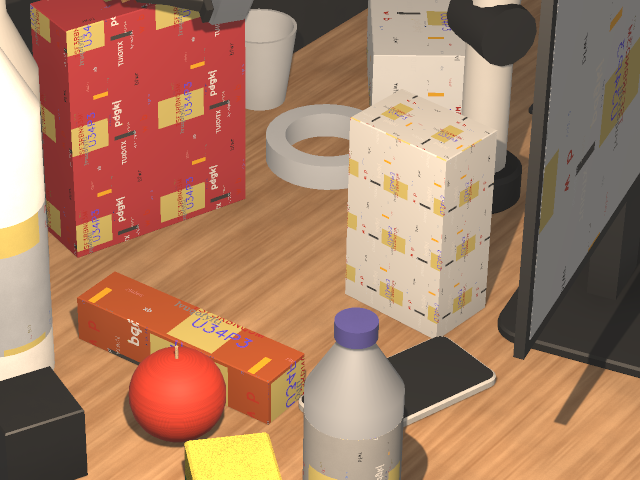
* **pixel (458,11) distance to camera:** 1.88 m
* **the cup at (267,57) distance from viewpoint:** 2.06 m
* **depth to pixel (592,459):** 1.67 m
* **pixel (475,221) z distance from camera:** 1.77 m
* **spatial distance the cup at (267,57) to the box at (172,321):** 0.40 m
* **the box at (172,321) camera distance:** 1.74 m
